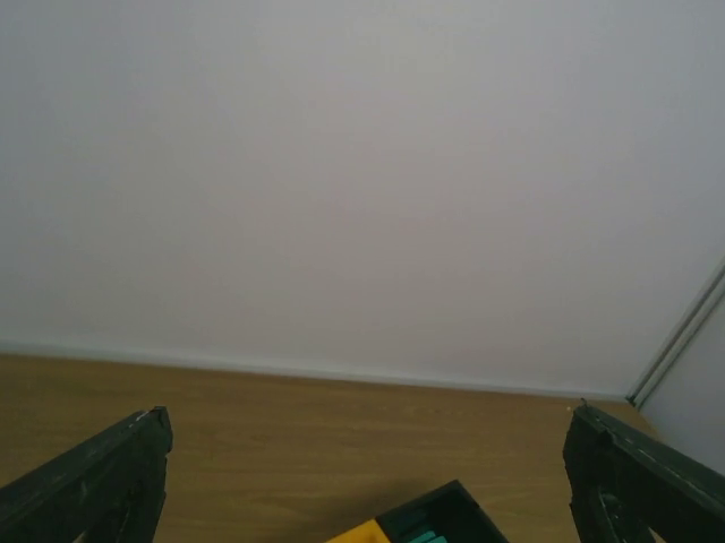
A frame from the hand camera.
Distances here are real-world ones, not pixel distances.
<question>How long would a straight line from point (613, 36) to point (79, 334) be?</question>
<answer>32.3 in</answer>
<question>Is point (613, 36) farther from the camera than point (385, 395)?</question>
<answer>Nope</answer>
<question>Report the depth value at point (73, 289).</question>
<answer>23.4 in</answer>
<question>At what distance from the camera does point (135, 258) appear?</question>
<answer>23.2 in</answer>
<question>Could you estimate how far point (79, 334) is from the camera?</question>
<answer>24.8 in</answer>
